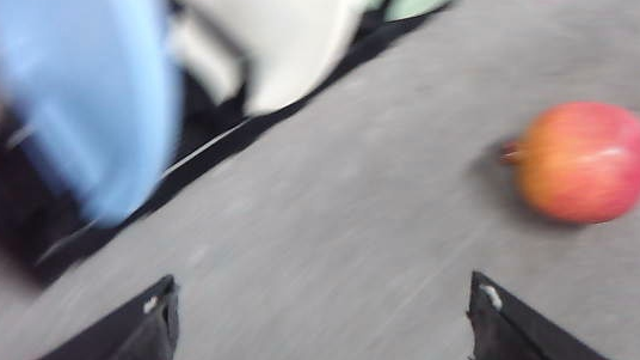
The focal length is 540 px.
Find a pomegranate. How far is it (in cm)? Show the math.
Pixel: (580, 158)
Opposite edges: (575, 102), (575, 221)
Span in the image = 221 - 102 = 119 px
True span ≈ 7.7 cm
Distance = focal length * true span / span in the image = 540 * 7.7 / 119 = 34.9 cm
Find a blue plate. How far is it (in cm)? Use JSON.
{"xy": [82, 68], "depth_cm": 33.3}
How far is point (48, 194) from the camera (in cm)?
35.2
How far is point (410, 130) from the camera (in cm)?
42.2
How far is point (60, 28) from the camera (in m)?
0.335
